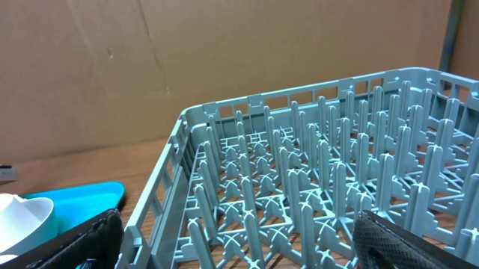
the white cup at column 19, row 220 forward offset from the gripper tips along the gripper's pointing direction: 0.177 m
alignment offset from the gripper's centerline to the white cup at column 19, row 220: 0.301 m to the left, 0.176 m down
